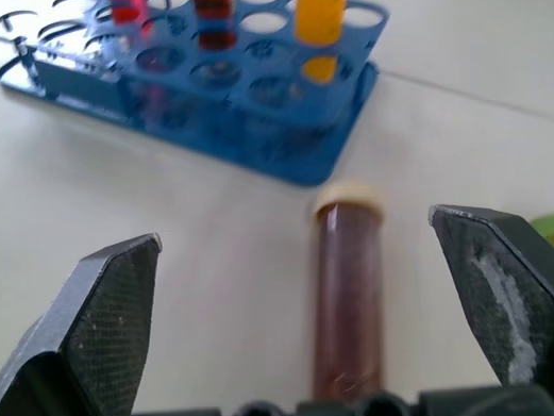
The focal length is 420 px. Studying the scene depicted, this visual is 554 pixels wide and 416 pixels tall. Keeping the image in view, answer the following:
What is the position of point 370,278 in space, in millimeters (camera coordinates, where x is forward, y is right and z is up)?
(177, 39, -30)

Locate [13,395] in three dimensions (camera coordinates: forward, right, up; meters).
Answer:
(0.054, -0.036, -0.025)

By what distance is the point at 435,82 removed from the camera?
11.76 inches

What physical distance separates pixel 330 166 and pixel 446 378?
0.394 ft

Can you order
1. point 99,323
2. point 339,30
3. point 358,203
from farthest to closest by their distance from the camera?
point 339,30 > point 358,203 > point 99,323

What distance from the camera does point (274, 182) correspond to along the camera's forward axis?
0.235 metres

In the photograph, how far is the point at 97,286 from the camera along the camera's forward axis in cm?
7.1

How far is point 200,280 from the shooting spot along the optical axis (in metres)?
0.193

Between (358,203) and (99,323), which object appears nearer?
(99,323)

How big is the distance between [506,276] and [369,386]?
0.313 ft

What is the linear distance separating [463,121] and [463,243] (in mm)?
212

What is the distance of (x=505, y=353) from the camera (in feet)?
0.242

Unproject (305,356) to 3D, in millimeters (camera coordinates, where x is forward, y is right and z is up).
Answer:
(174, 12, -63)

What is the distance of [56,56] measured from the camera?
0.804ft

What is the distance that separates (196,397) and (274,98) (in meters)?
0.148

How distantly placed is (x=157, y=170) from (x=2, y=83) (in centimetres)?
13.0

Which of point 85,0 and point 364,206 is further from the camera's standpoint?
point 85,0

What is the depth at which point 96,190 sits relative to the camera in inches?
8.74

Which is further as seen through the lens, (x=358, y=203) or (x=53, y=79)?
(x=53, y=79)

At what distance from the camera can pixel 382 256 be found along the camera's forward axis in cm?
20.8

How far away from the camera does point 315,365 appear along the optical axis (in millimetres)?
158

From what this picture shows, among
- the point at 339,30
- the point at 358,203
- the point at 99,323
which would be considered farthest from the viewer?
the point at 339,30
